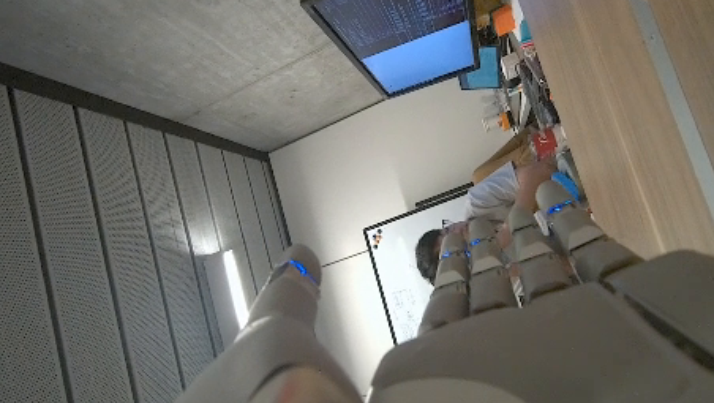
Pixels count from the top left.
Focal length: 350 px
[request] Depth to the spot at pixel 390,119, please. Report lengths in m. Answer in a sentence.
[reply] The spot at pixel 390,119 is at a depth of 2.401 m.
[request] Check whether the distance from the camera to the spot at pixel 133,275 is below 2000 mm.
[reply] Yes.
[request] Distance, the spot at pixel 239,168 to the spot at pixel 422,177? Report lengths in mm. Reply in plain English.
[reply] Straight-line distance, the spot at pixel 239,168 to the spot at pixel 422,177: 1194 mm.
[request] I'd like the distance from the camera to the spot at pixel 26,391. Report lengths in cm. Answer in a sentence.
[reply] From where the picture was taken, the spot at pixel 26,391 is about 113.1 cm away.
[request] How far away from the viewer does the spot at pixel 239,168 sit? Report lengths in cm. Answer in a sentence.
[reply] The spot at pixel 239,168 lies at roughly 240.2 cm from the camera.
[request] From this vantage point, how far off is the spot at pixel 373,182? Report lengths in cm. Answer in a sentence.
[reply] The distance between the lens and the spot at pixel 373,182 is 241.4 cm.
